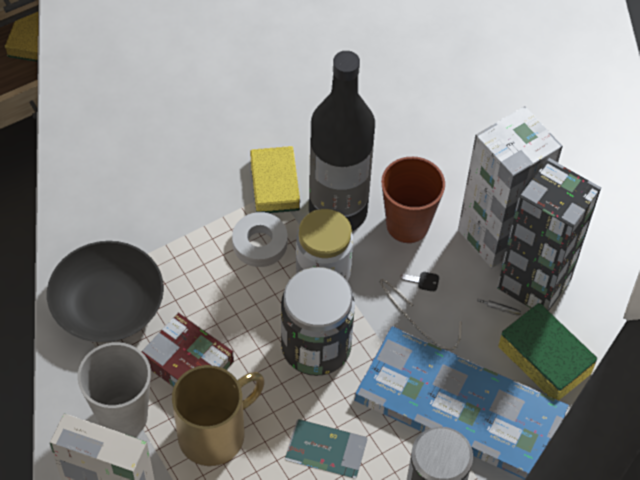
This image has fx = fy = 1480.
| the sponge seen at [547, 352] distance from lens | 1.75 m |
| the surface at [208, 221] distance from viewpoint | 1.88 m |
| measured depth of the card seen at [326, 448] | 1.72 m |
